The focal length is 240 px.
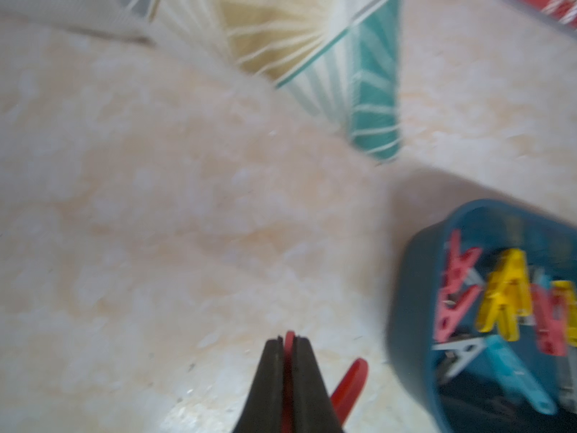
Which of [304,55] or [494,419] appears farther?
[494,419]

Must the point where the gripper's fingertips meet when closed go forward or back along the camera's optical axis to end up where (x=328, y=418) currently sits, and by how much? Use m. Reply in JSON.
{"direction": "back", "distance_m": 0.036}

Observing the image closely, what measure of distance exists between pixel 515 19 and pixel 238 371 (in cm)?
52.6

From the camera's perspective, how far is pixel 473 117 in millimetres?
286

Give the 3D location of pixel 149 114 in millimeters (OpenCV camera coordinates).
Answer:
(-129, -89, 223)

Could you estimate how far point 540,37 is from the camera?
33.3 cm

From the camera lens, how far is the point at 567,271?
9.46 inches

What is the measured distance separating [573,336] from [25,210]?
0.487m

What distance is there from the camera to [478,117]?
0.943 ft

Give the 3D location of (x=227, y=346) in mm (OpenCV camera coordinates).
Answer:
(-49, 97, 196)

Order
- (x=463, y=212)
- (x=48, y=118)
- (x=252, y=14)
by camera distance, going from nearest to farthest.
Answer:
(x=252, y=14)
(x=463, y=212)
(x=48, y=118)

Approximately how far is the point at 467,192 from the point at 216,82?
0.283 metres

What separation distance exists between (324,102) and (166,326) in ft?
0.626

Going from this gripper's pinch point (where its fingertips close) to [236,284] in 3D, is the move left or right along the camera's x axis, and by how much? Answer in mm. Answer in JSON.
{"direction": "left", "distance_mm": 43}

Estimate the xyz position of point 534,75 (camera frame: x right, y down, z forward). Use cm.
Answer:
(31.9, -17.2, 31.6)

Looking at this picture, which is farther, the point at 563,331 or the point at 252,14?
the point at 563,331

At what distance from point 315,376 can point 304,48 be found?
5.32 inches

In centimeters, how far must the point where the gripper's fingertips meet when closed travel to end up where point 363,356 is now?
14.7

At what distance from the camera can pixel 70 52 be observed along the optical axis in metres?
0.222

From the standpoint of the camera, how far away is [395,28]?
0.429 ft

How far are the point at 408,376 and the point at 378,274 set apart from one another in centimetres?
7.8

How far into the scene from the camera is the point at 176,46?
0.147m

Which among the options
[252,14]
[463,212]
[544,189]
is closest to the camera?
[252,14]

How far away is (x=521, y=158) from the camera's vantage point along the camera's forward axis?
0.285 m

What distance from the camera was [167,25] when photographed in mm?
134

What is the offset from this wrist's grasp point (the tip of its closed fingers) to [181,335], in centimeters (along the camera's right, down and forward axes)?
(-8.3, 3.8, 9.6)

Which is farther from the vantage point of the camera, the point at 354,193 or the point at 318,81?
the point at 354,193
